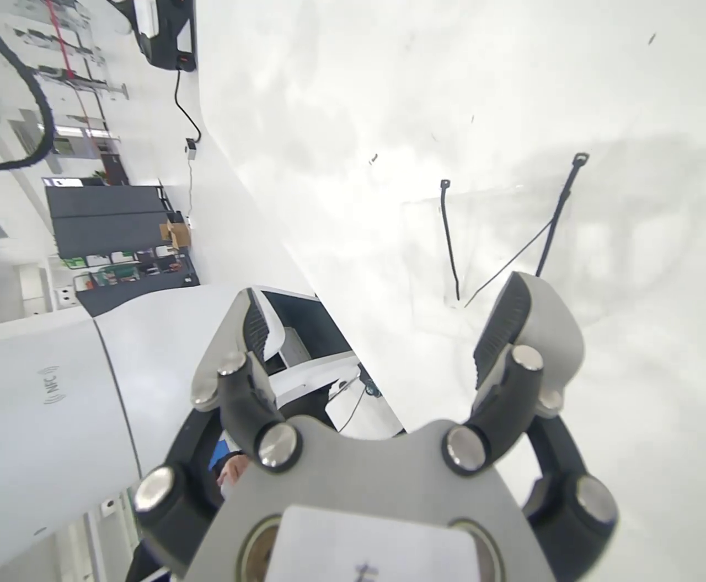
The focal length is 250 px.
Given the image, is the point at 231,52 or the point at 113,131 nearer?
the point at 231,52

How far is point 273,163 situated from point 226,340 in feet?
1.073

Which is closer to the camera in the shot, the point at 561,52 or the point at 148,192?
the point at 561,52

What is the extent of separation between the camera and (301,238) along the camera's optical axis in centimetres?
34.1

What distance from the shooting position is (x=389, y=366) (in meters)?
0.273

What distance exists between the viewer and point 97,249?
3.683 meters

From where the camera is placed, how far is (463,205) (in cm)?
17.4

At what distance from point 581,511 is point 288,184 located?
14.31 inches

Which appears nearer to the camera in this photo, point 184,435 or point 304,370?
point 184,435

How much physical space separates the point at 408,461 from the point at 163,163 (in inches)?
215.75

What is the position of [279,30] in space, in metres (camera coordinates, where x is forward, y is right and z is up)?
(0.269, -0.104, 0.265)

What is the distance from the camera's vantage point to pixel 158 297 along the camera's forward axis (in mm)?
353

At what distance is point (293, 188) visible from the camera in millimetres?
326

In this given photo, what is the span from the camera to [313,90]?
254 millimetres

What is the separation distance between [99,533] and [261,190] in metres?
5.123

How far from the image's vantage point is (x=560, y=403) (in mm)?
72

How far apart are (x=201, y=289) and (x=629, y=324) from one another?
48.7 cm

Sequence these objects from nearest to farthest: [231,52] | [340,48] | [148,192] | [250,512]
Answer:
[250,512] < [340,48] < [231,52] < [148,192]

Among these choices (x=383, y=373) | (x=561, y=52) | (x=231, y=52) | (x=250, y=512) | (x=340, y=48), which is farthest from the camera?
(x=231, y=52)

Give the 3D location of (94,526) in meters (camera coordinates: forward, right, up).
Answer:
(2.851, -3.325, -3.026)

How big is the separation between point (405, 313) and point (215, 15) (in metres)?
0.510

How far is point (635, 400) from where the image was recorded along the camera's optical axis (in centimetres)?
13.3

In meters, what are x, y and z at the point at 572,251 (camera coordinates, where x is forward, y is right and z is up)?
(0.138, 0.111, 0.012)
